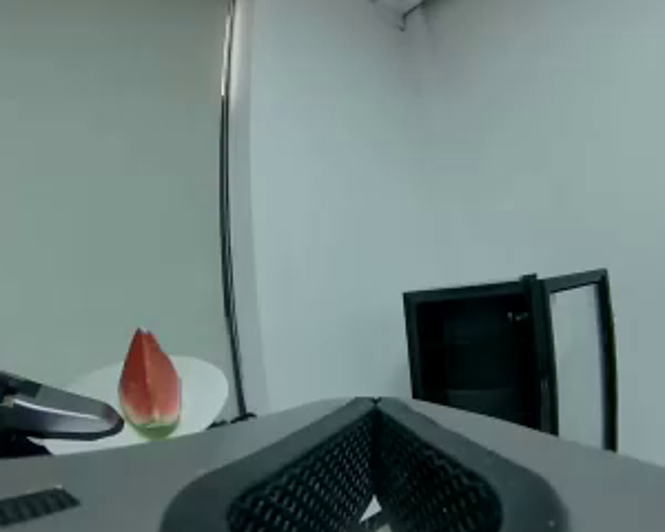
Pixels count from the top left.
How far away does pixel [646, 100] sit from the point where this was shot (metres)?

Around 0.763 m

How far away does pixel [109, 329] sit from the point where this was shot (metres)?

Around 0.940 m

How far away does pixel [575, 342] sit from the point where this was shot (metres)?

Around 0.665 m

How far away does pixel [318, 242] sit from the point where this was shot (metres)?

Around 1.162 m

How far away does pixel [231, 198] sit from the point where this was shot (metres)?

Around 1.106 m

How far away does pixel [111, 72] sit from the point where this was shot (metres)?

Around 0.942 m

